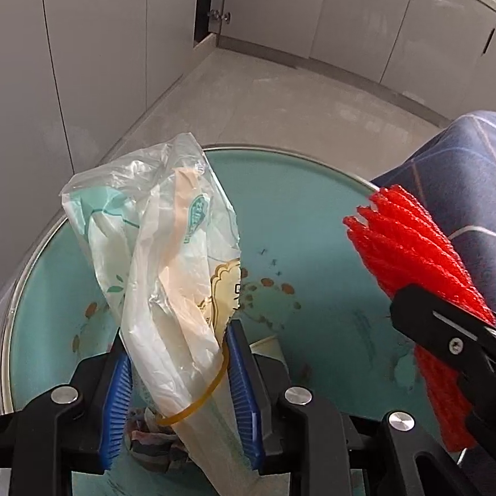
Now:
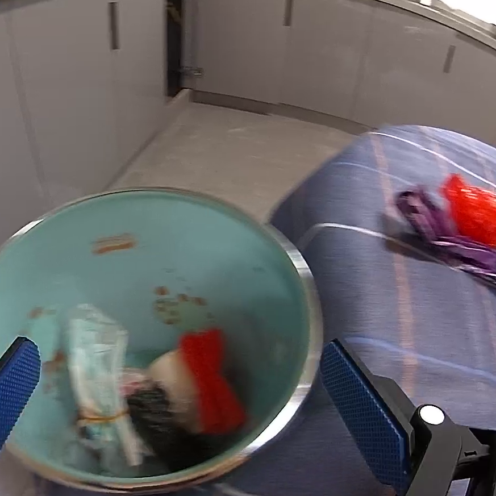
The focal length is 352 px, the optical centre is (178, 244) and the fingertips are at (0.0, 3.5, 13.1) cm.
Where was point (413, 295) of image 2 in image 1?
out of view
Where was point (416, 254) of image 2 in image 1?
out of view
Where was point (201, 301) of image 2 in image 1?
[289, 288]
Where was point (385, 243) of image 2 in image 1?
out of view
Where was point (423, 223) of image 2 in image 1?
out of view
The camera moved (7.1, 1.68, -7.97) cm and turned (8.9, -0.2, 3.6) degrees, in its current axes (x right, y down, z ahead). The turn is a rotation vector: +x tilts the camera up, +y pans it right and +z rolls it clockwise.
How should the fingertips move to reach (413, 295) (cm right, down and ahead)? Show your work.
In image 1: out of view, so can't triangulate
Depth ≈ 18.1 cm
Right of the camera ≈ 14.5 cm
Down from the camera ≈ 3.2 cm
From the fingertips = (right, down, depth) - fingertips = (14.5, 3.2, 18.1) - (0.0, 3.5, 13.1) = (14.5, -0.3, 5.0) cm
Would closing now pinch that exact spot? no
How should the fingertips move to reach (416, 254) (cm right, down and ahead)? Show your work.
In image 1: out of view, so can't triangulate
Depth ≈ 20.8 cm
Right of the camera ≈ 16.9 cm
Down from the camera ≈ 0.7 cm
From the fingertips = (right, down, depth) - fingertips = (16.9, 0.7, 20.8) - (0.0, 3.5, 13.1) = (16.9, -2.8, 7.7) cm
Would closing now pinch that exact spot? no
